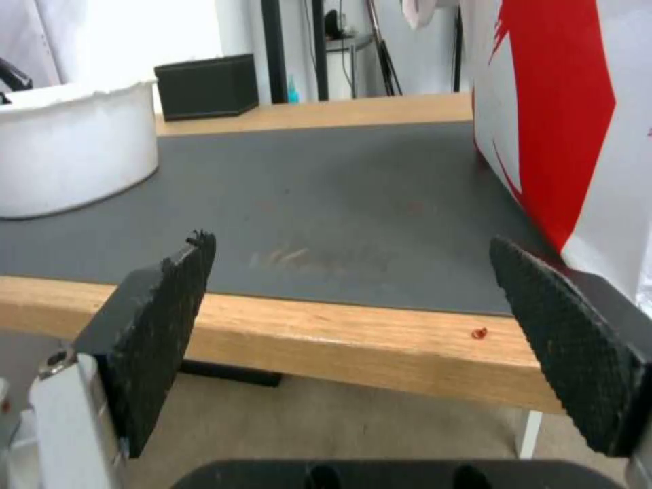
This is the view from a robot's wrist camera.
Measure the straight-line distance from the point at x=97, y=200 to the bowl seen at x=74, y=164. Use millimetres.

38 mm

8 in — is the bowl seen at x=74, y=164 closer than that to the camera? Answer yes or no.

no

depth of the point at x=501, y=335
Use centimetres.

17.5 cm

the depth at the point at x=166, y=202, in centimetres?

37.9 cm

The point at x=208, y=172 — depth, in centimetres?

44.5 cm

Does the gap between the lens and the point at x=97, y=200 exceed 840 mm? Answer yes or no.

no

